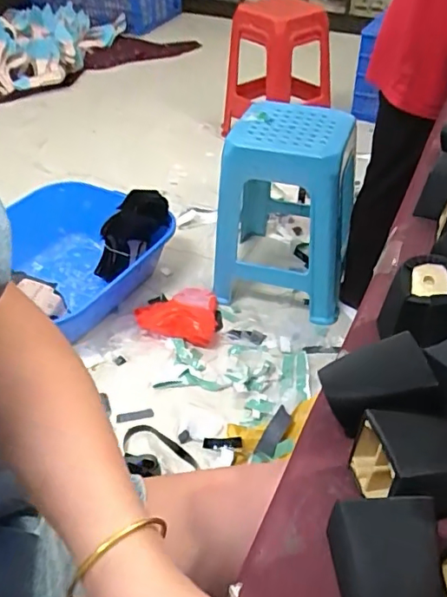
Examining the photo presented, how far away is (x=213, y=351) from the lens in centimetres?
140.6

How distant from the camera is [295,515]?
33.2 cm

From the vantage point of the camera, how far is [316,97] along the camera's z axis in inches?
88.73

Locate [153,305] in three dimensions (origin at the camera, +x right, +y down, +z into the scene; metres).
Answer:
(-0.197, 0.024, 1.510)

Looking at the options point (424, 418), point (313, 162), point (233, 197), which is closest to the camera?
point (424, 418)

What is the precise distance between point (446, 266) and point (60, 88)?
2579mm

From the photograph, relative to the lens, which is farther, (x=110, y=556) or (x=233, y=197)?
(x=233, y=197)

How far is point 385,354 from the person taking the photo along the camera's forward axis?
38.0cm

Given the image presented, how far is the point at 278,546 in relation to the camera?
0.32 metres

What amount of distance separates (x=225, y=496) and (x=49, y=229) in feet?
5.16

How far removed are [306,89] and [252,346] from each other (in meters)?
1.34

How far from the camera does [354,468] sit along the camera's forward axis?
355mm

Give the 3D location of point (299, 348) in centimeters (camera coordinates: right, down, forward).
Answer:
(20.6, 13.5, 138.9)

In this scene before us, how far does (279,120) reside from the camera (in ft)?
4.44

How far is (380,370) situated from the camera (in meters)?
0.37

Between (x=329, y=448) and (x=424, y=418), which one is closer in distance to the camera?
(x=424, y=418)

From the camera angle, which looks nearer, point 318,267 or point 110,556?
point 110,556

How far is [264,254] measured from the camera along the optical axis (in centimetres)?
174.6

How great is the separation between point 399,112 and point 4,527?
3.534 feet

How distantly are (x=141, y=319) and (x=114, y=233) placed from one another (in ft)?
0.92

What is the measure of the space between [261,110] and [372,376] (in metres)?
1.18

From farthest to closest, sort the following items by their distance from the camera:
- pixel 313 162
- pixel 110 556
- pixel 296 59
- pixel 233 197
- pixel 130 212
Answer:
pixel 296 59
pixel 130 212
pixel 233 197
pixel 313 162
pixel 110 556

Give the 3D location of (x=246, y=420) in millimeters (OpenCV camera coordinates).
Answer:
(54, 287, 1207)
